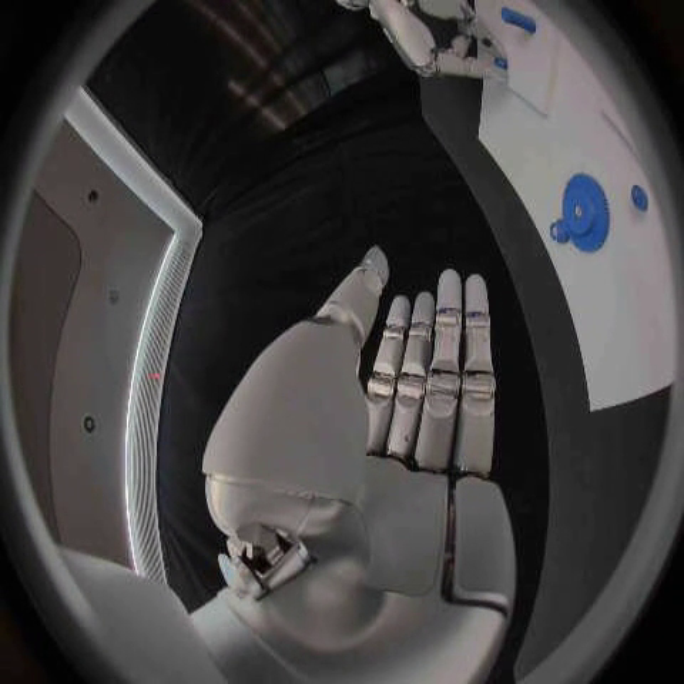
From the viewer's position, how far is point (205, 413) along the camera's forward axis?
2.857 feet

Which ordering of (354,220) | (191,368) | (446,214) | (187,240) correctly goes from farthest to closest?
(187,240)
(191,368)
(354,220)
(446,214)

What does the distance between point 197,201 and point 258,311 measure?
3.956ft

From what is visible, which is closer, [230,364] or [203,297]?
[230,364]

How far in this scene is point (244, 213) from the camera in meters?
1.158

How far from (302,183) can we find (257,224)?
0.346m

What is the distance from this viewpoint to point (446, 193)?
0.677 metres

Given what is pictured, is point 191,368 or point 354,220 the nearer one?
point 354,220

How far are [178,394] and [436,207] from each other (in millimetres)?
1682

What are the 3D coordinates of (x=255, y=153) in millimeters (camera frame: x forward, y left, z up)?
(999, 603, 1030)

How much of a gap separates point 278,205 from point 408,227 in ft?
2.566

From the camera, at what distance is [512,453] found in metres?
0.381

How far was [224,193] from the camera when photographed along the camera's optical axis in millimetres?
1199

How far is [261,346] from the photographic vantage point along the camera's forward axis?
805 mm

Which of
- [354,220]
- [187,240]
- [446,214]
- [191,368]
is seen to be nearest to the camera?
[446,214]

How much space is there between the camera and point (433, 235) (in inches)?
25.87

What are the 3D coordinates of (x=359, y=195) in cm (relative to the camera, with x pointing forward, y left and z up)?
(82.5, -6.9, 56.1)

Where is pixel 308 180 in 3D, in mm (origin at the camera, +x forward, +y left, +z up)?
(987, 216, 770)

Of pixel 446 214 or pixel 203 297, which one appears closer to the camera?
pixel 446 214

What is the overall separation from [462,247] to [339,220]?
532 mm

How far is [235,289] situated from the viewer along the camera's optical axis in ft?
3.220

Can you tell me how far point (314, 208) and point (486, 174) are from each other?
0.833 m

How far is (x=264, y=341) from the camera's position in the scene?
2.673ft
